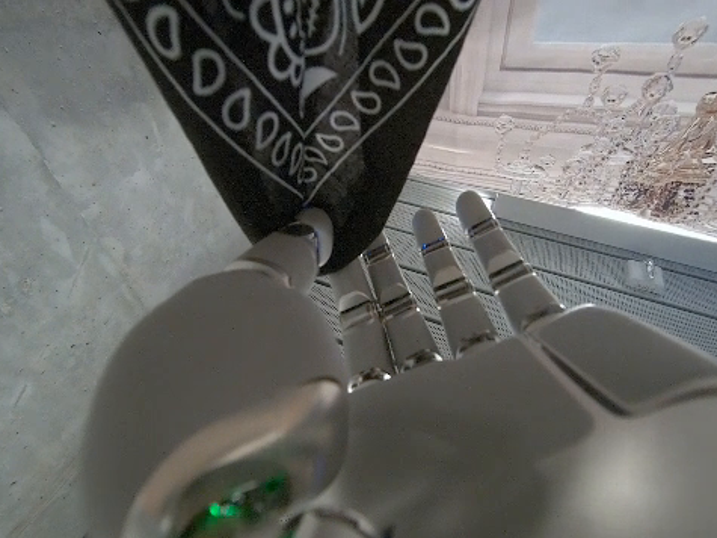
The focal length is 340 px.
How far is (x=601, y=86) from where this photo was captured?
316mm

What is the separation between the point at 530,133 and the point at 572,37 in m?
0.09

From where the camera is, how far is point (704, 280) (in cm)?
125.2

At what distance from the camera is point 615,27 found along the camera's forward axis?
0.28 meters

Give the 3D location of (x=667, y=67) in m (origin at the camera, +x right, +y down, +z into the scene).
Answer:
(0.276, -0.165, 0.287)

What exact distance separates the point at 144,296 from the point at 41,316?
0.19 meters

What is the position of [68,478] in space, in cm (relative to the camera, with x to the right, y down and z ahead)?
(-61.0, 40.8, 74.1)

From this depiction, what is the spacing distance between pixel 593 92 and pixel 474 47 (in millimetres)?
125

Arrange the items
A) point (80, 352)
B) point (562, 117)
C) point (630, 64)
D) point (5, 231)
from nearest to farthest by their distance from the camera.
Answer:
point (630, 64), point (562, 117), point (5, 231), point (80, 352)

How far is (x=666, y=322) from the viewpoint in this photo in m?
1.15

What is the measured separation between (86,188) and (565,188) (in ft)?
2.56

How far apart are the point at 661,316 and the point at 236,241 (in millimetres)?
1507

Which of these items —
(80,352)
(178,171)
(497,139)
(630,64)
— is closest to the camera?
(630,64)

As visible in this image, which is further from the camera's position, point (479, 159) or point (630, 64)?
point (479, 159)

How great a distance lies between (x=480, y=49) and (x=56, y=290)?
0.76 m

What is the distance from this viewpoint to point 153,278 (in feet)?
2.66

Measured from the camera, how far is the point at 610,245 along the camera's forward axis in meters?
1.39

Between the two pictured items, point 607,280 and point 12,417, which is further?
point 607,280

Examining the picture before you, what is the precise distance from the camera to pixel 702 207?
35.8 centimetres

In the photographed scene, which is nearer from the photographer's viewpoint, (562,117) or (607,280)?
(562,117)

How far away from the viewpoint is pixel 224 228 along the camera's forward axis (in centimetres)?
98.1

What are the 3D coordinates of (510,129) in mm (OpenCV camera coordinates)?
(175, -146, 379)

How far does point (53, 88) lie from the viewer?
0.56 m
